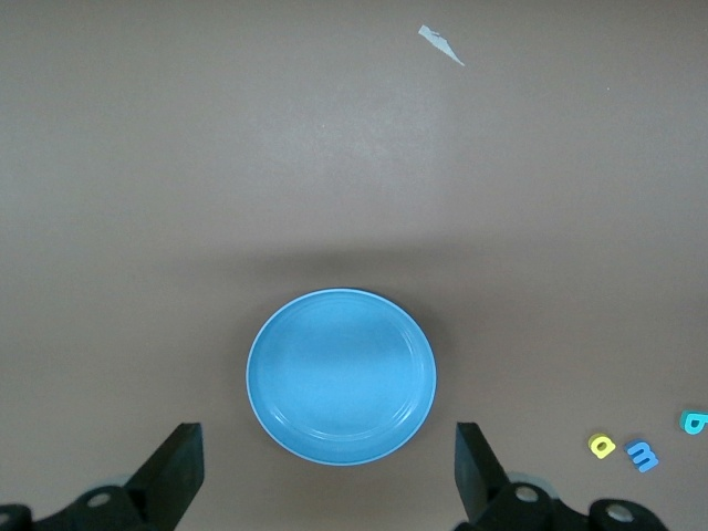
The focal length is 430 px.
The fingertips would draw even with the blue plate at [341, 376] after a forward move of twenty-nine centimetres.
